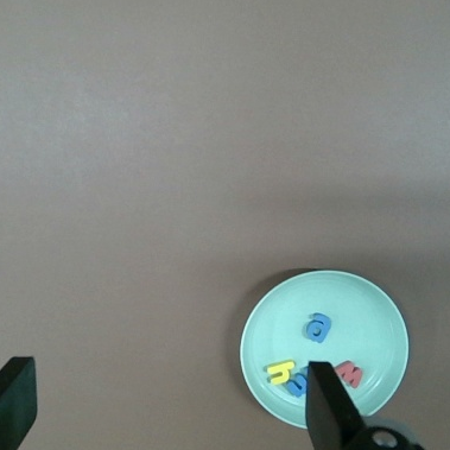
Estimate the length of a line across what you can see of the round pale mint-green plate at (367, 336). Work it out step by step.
Real size ≈ 19.8 cm
Opposite edges: (241, 361), (406, 331)
Size in pixels = sqrt((406 - 241)^2 + (361 - 331)^2) = 168 px
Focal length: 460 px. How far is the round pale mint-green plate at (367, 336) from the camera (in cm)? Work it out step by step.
Depth = focal length * real size / size in pixels = 460 * 19.8 / 168 = 54.2 cm
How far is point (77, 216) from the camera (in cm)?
55.9
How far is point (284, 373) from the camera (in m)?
0.564
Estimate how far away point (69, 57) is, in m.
0.539
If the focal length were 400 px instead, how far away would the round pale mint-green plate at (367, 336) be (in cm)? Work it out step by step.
Depth = focal length * real size / size in pixels = 400 * 19.8 / 168 = 47.1 cm
